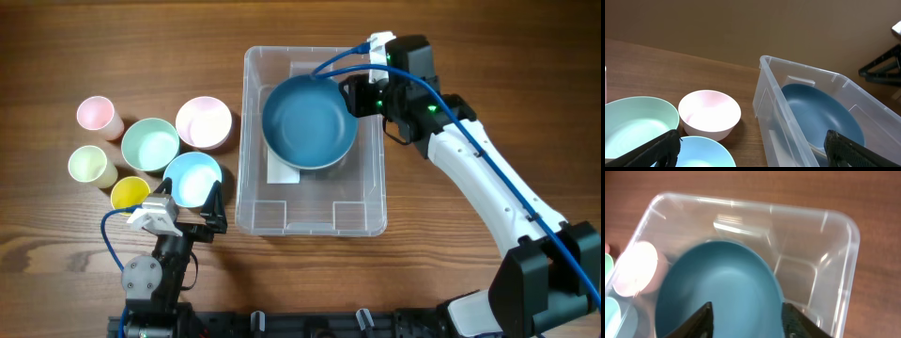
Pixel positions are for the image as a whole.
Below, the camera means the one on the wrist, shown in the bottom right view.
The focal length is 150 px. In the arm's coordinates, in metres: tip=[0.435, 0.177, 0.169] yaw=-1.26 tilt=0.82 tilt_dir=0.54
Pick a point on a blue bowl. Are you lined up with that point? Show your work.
Blue bowl: at (720, 286)
Going straight down, the gripper lands at: (773, 310)
Offset right in the image ≈ -0.093 m
Offset up in the image ≈ 0.039 m
Image right, in the arm's axes = (cos(yaw), sin(yaw)) = (cos(-1.26), sin(-1.26)) = (0.306, -0.952)
Image up, in the arm's axes = (-sin(yaw), cos(yaw)) = (0.952, 0.306)
Move = offset right · image right + offset up · image up = -0.093 · (0.306, -0.952) + 0.039 · (0.952, 0.306) = (0.009, 0.100) m
Goal = tip + move = (0.435, 0.177) + (0.009, 0.100) = (0.444, 0.277) m
Length of the move = √(0.009² + 0.100²) = 0.100 m
Lined up (within 0.02 m)? 0.100 ≥ 0.02, so no
